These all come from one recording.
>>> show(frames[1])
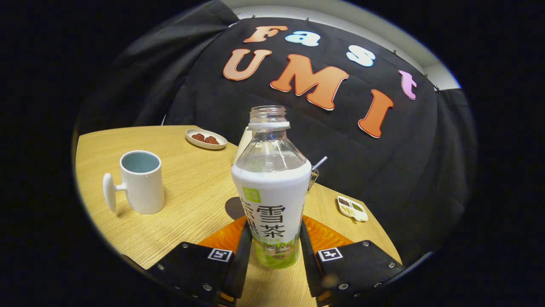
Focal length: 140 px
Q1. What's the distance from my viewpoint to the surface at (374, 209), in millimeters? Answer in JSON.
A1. {"estimate_mm": 635}

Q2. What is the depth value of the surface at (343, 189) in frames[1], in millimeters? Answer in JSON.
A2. {"estimate_mm": 655}

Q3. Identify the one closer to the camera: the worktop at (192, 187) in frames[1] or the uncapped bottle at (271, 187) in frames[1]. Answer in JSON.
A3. {"estimate": "uncapped bottle"}

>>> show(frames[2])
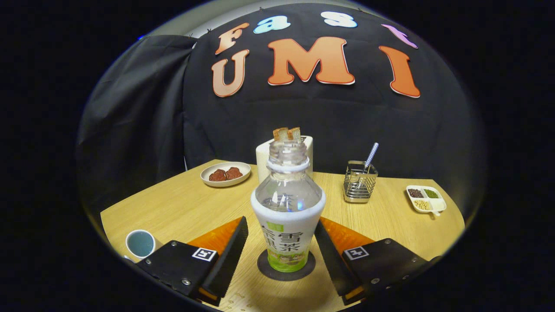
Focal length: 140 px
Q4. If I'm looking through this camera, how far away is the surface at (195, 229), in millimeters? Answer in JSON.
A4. {"estimate_mm": 250}

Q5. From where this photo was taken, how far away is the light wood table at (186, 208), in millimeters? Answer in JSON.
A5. {"estimate_mm": 316}

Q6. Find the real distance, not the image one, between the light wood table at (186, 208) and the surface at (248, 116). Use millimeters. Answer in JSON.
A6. {"estimate_mm": 498}

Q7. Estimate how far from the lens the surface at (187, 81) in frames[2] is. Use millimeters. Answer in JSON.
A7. {"estimate_mm": 702}

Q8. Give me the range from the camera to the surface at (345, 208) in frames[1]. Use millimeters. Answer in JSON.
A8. {"estimate_mm": 412}

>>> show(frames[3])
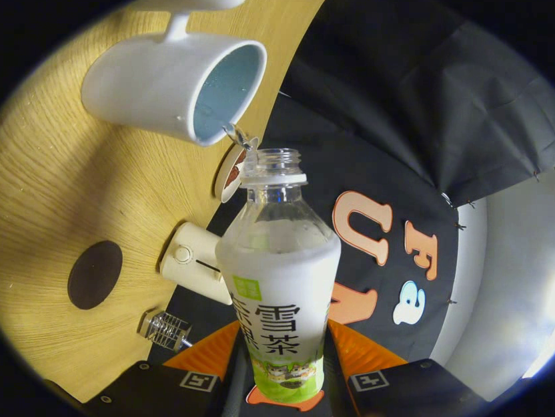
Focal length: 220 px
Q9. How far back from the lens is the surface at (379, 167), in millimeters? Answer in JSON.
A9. {"estimate_mm": 978}

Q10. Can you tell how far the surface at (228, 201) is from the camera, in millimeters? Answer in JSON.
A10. {"estimate_mm": 701}

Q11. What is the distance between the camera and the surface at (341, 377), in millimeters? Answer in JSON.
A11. {"estimate_mm": 64}

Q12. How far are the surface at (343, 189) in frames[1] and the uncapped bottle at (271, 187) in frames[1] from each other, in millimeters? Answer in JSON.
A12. {"estimate_mm": 698}

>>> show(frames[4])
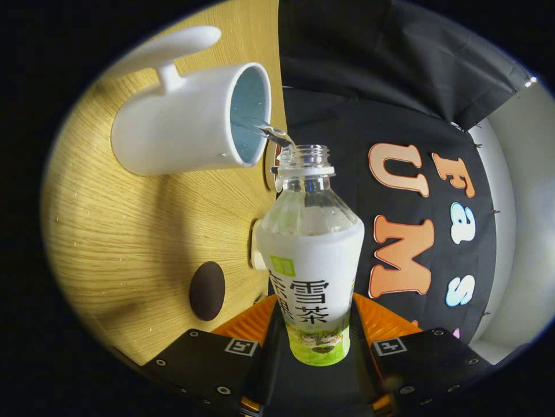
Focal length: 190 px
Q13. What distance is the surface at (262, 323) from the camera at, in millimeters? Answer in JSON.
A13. {"estimate_mm": 97}

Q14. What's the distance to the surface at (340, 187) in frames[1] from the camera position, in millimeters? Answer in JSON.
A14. {"estimate_mm": 658}

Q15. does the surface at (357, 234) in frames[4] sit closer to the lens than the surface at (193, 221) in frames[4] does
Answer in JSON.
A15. {"estimate": true}

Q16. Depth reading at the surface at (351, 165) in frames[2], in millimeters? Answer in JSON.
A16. {"estimate_mm": 362}

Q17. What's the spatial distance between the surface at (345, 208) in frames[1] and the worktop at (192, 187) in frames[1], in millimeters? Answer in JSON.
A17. {"estimate_mm": 474}

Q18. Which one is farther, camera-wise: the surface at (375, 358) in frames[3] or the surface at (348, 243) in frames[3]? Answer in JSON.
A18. {"estimate": "surface at (348, 243) in frames[3]"}

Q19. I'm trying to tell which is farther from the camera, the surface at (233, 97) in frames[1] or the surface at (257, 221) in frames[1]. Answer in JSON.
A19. {"estimate": "surface at (233, 97) in frames[1]"}

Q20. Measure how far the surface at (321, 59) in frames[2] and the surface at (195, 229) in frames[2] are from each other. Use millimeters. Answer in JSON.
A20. {"estimate_mm": 728}

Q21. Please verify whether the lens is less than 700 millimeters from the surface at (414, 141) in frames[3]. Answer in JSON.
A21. {"estimate": false}

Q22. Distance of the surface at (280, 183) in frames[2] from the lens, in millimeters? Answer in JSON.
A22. {"estimate_mm": 99}

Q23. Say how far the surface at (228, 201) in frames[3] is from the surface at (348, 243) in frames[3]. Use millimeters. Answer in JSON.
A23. {"estimate_mm": 459}

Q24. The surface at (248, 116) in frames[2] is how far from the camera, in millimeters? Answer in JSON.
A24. {"estimate_mm": 607}

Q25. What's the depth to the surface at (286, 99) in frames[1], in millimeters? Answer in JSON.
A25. {"estimate_mm": 626}

